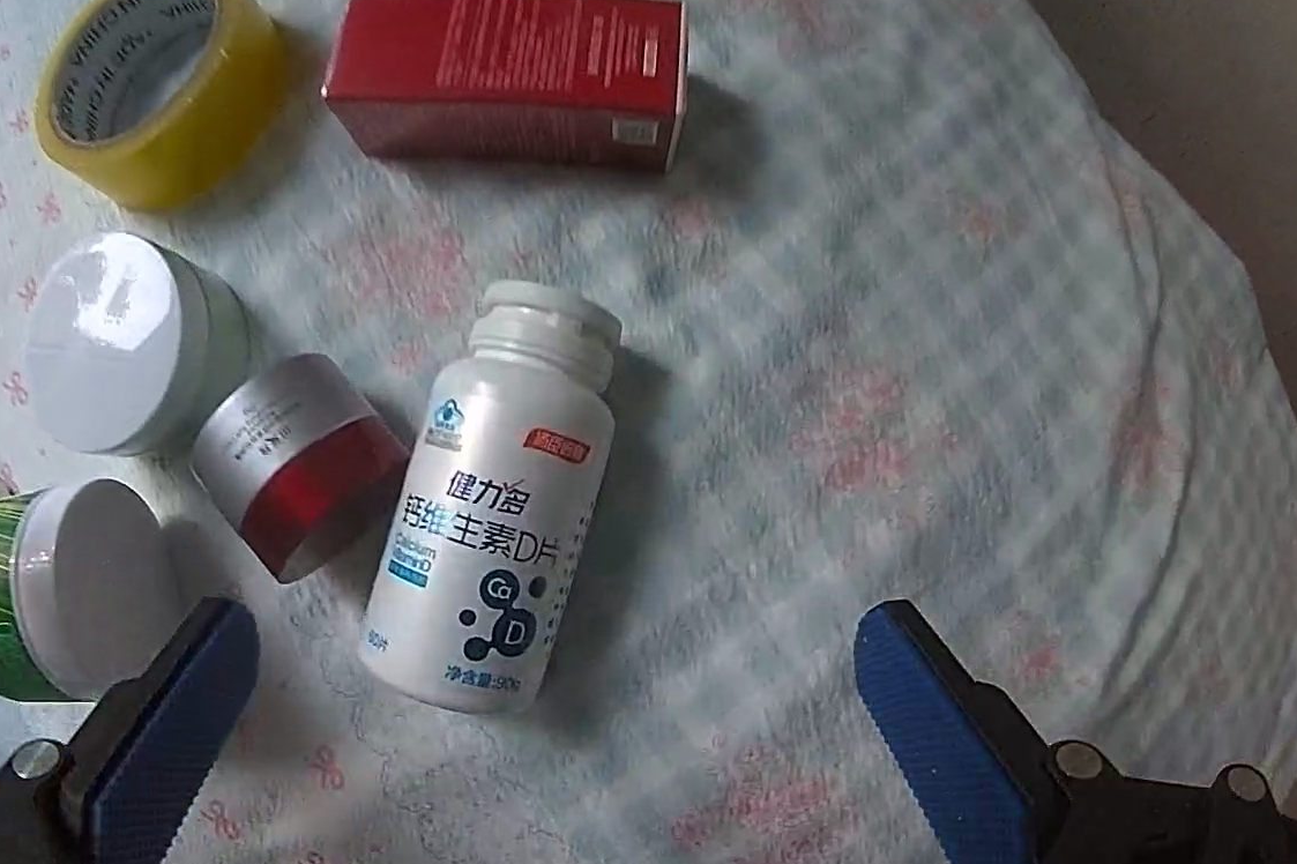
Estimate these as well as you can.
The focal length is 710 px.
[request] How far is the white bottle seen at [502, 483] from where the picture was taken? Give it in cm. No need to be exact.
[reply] Its depth is about 17 centimeters.
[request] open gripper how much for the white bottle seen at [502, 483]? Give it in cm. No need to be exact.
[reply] About 5 centimeters across.
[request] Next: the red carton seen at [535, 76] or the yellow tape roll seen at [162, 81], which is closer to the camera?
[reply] The nearer one is the red carton.
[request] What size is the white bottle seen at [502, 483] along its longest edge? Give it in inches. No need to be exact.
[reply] Roughly 4 inches at its longest.
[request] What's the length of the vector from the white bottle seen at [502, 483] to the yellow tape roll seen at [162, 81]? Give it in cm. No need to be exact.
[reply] Around 23 centimeters.
